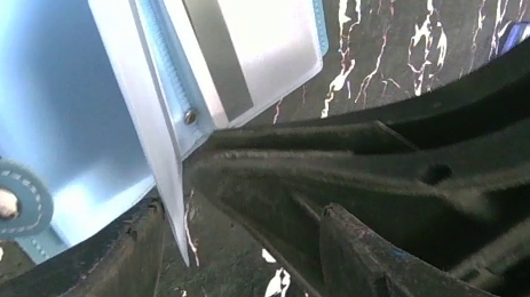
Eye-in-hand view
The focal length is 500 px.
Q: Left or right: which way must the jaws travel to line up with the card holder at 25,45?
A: Left
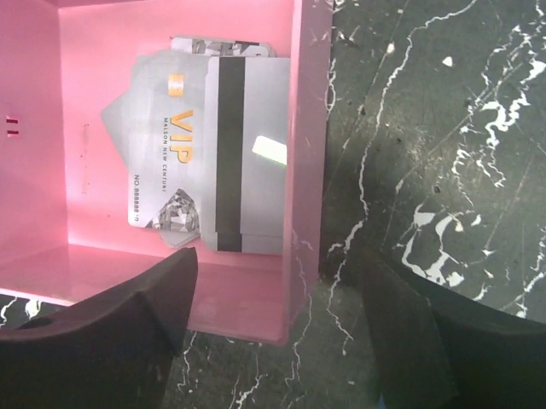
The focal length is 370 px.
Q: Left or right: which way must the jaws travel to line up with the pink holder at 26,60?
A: Left
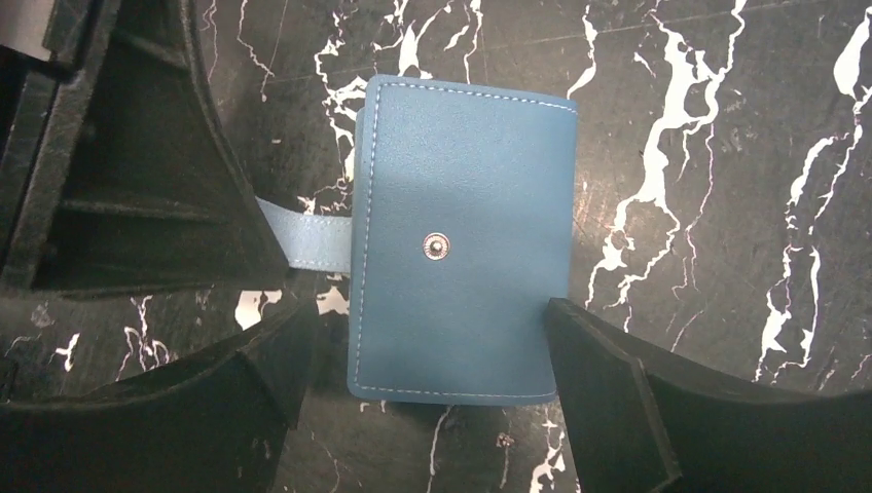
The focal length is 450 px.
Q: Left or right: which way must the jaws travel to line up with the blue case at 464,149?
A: Right
